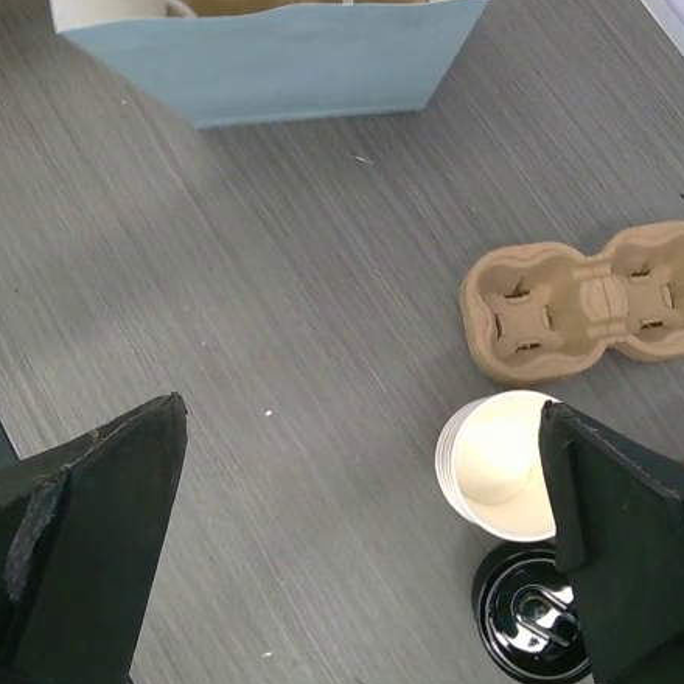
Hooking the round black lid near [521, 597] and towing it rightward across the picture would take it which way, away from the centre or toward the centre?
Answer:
away from the centre
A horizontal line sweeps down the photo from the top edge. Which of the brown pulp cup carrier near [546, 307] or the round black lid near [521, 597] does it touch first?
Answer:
the brown pulp cup carrier
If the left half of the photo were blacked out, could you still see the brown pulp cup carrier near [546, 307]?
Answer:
yes
